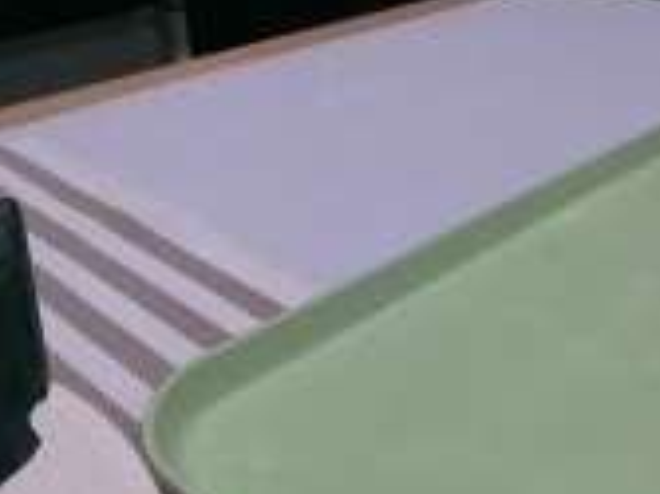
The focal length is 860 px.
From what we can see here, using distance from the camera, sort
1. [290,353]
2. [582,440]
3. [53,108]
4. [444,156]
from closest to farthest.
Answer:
[582,440] → [290,353] → [444,156] → [53,108]

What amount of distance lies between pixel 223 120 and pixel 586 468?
0.317 metres

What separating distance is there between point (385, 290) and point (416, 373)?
4.3 cm

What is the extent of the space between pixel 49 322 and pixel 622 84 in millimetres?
364

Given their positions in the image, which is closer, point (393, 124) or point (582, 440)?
point (582, 440)

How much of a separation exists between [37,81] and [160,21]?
0.231 metres

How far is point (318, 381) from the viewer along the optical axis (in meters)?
0.252

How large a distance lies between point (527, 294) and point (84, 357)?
0.147 m

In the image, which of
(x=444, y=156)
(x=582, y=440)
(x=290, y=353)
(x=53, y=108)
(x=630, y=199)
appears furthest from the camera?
(x=53, y=108)

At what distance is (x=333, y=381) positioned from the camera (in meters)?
0.252

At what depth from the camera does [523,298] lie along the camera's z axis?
28.8 cm

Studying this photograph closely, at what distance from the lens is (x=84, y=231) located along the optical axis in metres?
0.360

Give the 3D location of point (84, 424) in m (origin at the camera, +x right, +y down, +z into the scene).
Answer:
(-0.054, 0.040, 0.193)

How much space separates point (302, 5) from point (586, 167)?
1296 mm

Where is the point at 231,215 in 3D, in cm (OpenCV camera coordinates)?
(-4.1, -1.3, 36.6)

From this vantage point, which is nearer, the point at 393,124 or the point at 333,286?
the point at 333,286

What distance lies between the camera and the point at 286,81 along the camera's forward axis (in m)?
0.537

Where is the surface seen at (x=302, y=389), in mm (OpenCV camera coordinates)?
(-8, 42, 250)

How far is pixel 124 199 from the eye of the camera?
389 mm

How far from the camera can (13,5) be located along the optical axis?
4.567 feet

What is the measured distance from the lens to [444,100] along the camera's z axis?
48.9 cm

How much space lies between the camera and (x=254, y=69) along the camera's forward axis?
0.563m
